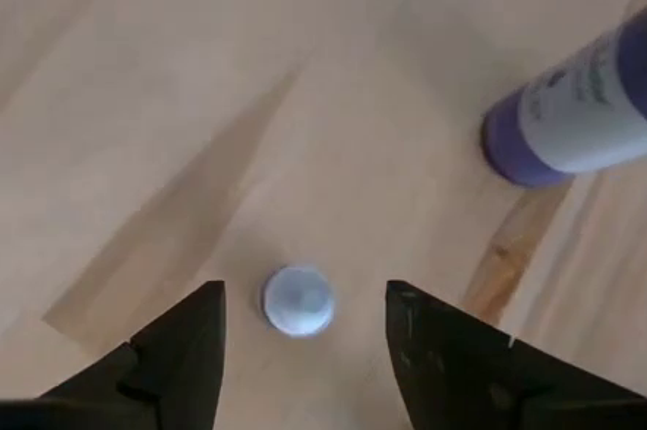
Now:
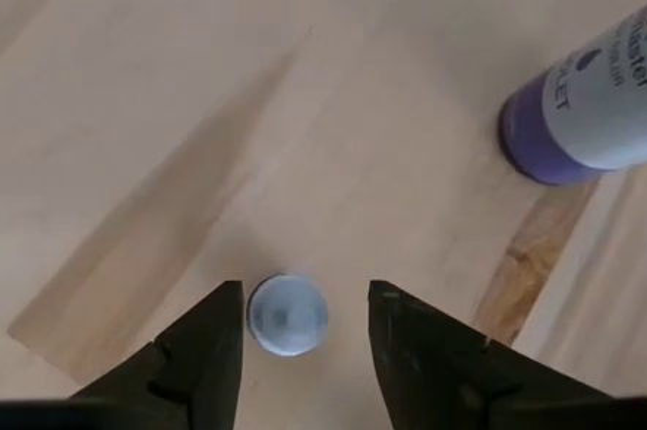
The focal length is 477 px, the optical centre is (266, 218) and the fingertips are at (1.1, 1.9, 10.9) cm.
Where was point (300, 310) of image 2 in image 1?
[310, 296]
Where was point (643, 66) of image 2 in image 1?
[600, 87]
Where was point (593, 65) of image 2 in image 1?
[560, 83]
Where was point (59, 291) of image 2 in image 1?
[89, 283]
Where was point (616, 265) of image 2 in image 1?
[586, 258]
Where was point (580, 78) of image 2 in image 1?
[550, 94]
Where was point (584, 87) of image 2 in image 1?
[554, 102]
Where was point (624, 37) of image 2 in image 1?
[585, 61]
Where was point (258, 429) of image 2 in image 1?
[263, 407]
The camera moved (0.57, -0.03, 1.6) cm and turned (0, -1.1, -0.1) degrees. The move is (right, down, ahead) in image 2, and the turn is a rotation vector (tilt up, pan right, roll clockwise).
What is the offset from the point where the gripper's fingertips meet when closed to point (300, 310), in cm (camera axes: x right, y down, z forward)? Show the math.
In image 1: (310, 296)
Lens distortion: small
Corrected for the turn = (310, 296) rotated by (0, 1.1, 0.1) degrees = (319, 296)
Parallax in x = 319 − 300 = 19 px
Pixels from centre = 319 − 266 = 53 px
Depth = (focal length × move right − pixels from centre × move ahead) / parallax = (477 × 0.57 − 53 × 1.6) / 19 = (271.89 − 84.8) / 19 = 187.09 / 19 = 9.8 cm
Right of the camera = (x − centre x) × depth / focal length = (300 − 266) × 9.8 / 477 = 0.7 cm
Down from the camera = (y − centre y) × depth / focal length = (310 − 218) × 9.8 / 477 = 1.9 cm
From the fingertips = (right, down, depth) − fingertips = (0.7, 1.9, 9.8) − (1.1, 1.9, 10.9) = (-0.4, 0.0, -1.1) cm
Between the fingers? yes
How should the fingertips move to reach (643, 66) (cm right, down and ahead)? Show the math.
In image 1: (600, 87)
Lens distortion: small
Corrected for the turn = (600, 87) rotated by (0, 1.1, 0.1) degrees = (614, 86)
Parallax in x = 614 − 643 = -29 px
Pixels from centre = 614 − 266 = 348 px
Depth = (focal length × move right − pixels from centre × move ahead) / parallax = (477 × 0.57 − 348 × 1.6) / (-29) = (271.89 − 556.8) / (-29) = -284.91 / (-29) = 9.8 cm
Right of the camera = (x − centre x) × depth / focal length = (643 − 266) × 9.8 / 477 = 7.7 cm
Down from the camera = (y − centre y) × depth / focal length = (66 − 218) × 9.8 / 477 = -3.1 cm
From the fingertips = (right, down, depth) − fingertips = (7.7, -3.1, 9.8) − (1.1, 1.9, 10.9) = (6.6, -5.0, -1.1) cm
Between the fingers? no
